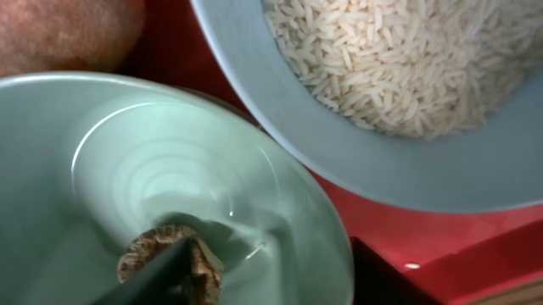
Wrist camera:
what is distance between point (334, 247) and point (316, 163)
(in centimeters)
3.6 cm
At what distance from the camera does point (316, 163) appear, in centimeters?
6.0 cm
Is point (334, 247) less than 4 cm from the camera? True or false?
false
